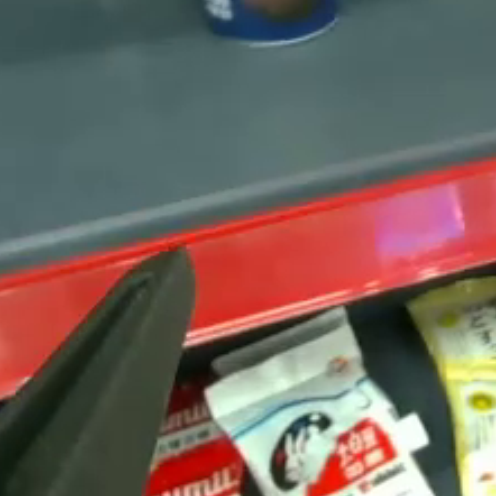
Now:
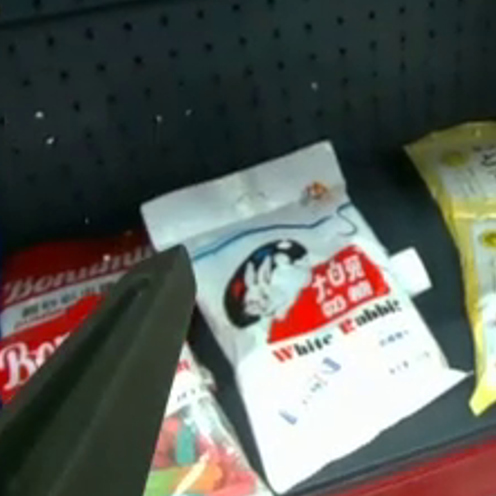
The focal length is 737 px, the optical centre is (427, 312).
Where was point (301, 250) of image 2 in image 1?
[328, 421]
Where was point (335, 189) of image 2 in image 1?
[353, 362]
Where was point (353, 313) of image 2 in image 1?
[369, 476]
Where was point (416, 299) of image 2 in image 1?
[417, 455]
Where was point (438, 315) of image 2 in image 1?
[435, 464]
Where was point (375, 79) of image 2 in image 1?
hidden
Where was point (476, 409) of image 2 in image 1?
out of view
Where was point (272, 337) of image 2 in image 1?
out of view
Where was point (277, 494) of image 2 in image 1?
out of view
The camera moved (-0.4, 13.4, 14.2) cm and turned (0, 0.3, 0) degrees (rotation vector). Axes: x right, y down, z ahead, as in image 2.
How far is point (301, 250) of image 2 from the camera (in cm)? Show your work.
Match in image 1: (328, 421)
Lens distortion: small
With the camera's turn undone = (328, 421) rotated by (0, -0.3, 0) degrees = (324, 421)
Shift in y = 421 - 250 = 171 px
Pixels from centre = 421 - 312 = 109 px
Depth = (focal length * move down - pixels from centre * move ahead) / shift = (737 * 13.4 - 109 * 14.2) / 171 = (9875.8 - 1547.8) / 171 = 8328 / 171 = 48.7 cm
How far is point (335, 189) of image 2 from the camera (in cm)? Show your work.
Match in image 1: (353, 362)
Lens distortion: small
With the camera's turn undone = (353, 362) rotated by (0, -0.3, 0) degrees = (349, 362)
Shift in y = 362 - 189 = 173 px
Pixels from centre = 362 - 312 = 50 px
Depth = (focal length * move down - pixels from centre * move ahead) / shift = (737 * 13.4 - 50 * 14.2) / 173 = (9875.8 - 710) / 173 = 9165.8 / 173 = 53.0 cm
